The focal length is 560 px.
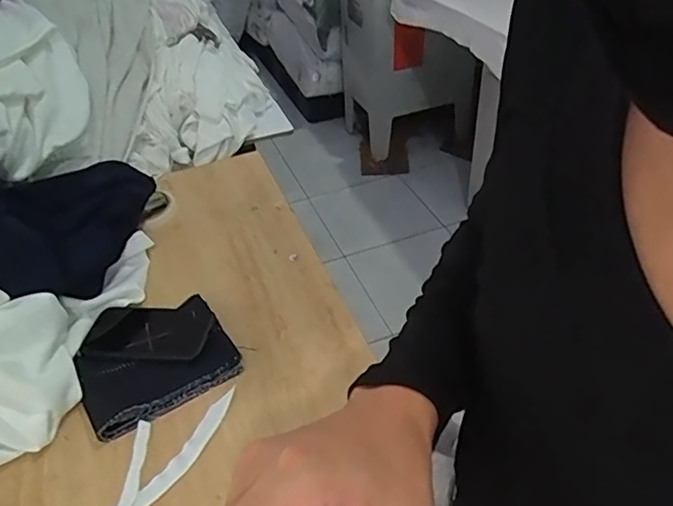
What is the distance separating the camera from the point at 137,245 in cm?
79.4

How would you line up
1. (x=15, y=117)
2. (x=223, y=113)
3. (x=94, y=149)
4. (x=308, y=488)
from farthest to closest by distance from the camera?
(x=223, y=113)
(x=94, y=149)
(x=15, y=117)
(x=308, y=488)

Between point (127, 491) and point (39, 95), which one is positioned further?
point (39, 95)

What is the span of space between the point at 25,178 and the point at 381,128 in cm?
174.2

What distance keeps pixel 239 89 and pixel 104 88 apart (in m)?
0.245

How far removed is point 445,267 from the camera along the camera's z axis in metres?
0.454

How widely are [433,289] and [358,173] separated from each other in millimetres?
2108

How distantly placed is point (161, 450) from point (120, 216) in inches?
13.73

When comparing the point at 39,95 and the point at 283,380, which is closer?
the point at 283,380

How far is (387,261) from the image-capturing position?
2.029 metres

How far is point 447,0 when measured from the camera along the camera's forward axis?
5.430 ft

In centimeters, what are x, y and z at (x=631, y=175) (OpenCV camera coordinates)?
(10.8, -2.8, 20.4)

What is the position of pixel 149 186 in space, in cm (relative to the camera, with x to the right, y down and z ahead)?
(-27.6, -9.8, 82.6)

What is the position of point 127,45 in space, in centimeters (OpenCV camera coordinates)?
(-37.5, -37.2, 100.7)

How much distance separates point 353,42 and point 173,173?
1552 millimetres

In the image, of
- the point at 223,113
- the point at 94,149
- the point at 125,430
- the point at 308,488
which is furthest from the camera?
the point at 223,113

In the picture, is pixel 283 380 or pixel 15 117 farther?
pixel 15 117

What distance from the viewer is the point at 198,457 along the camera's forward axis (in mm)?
569

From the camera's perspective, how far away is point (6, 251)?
67.2 cm

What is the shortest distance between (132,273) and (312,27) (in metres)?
1.938

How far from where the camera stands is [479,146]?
1941mm

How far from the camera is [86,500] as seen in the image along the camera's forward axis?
546 millimetres

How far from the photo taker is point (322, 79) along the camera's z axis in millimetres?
2552
